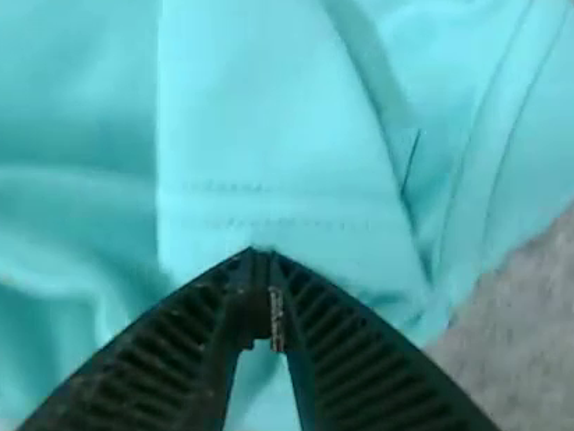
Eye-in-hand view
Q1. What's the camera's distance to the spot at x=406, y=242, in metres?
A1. 0.148

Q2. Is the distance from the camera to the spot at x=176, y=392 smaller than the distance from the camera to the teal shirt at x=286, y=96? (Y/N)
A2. Y

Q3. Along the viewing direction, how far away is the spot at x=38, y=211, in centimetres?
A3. 15.3

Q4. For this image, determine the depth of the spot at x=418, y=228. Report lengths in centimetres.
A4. 15.3

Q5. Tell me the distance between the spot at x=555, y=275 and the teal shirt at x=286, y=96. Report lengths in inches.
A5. 3.6

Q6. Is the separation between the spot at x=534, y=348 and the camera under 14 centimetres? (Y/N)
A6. N

